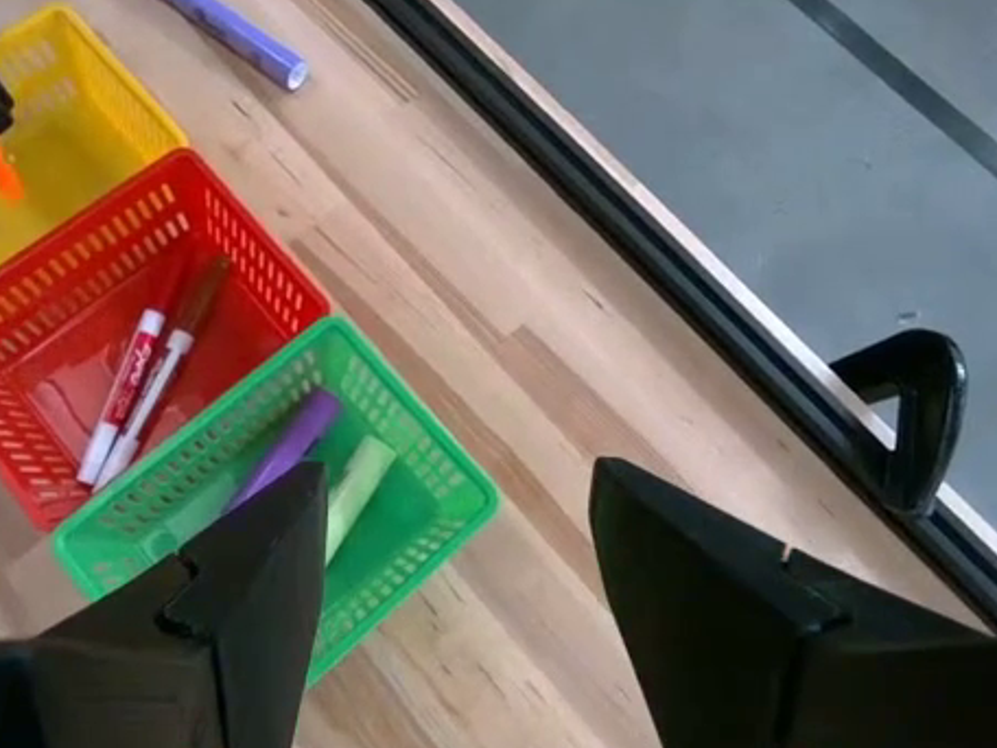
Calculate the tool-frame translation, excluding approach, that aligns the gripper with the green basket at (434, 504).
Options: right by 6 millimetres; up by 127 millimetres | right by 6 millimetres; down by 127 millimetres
right by 6 millimetres; down by 127 millimetres
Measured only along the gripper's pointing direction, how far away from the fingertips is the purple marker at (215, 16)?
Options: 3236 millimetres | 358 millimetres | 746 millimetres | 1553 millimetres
358 millimetres
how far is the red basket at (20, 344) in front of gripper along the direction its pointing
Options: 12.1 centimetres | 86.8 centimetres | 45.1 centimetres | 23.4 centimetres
23.4 centimetres
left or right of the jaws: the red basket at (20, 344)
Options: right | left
left
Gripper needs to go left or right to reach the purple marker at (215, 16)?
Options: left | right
left
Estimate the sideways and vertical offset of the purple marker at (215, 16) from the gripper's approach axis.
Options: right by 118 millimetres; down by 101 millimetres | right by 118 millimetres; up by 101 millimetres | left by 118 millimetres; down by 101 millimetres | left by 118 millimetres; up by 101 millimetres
left by 118 millimetres; up by 101 millimetres
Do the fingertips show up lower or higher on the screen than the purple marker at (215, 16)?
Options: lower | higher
lower
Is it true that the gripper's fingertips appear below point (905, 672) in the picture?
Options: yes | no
no
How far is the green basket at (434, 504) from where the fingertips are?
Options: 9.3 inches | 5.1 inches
9.3 inches
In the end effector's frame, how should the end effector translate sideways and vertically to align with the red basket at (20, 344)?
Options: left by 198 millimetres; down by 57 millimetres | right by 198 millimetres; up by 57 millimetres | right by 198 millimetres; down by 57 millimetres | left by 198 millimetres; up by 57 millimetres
left by 198 millimetres; down by 57 millimetres
